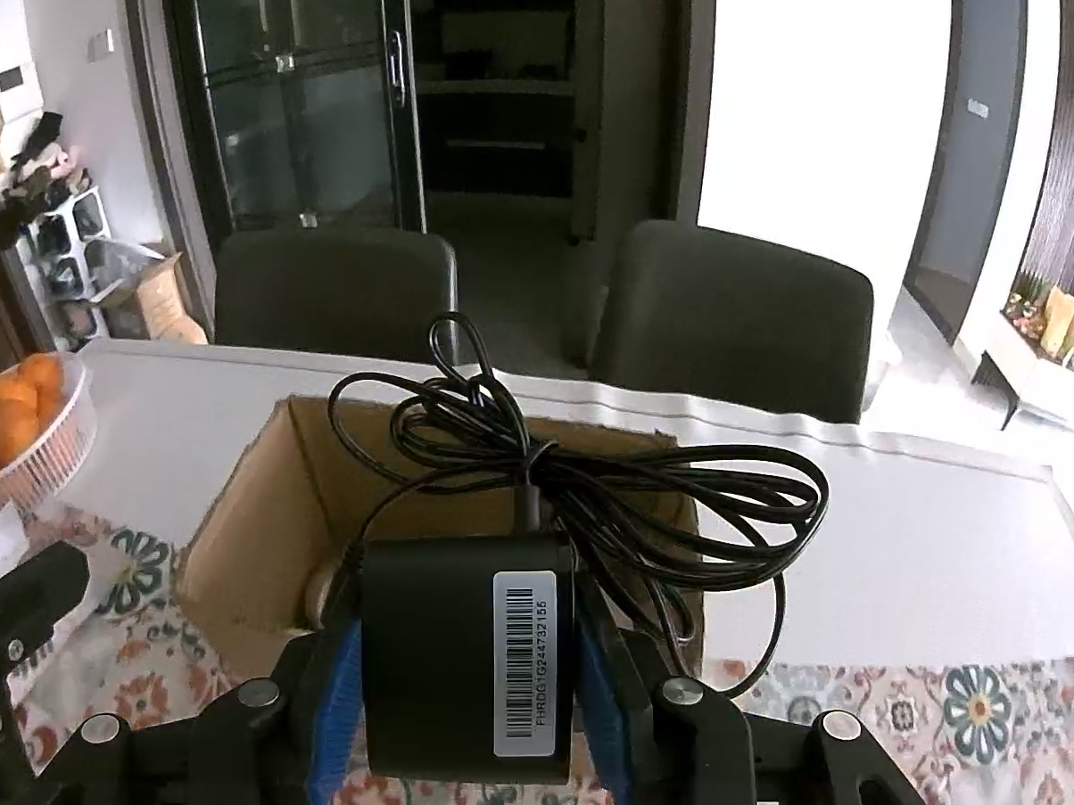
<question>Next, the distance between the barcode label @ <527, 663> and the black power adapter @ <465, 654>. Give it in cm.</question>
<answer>1.2</answer>
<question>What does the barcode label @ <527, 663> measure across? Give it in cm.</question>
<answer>1.2</answer>
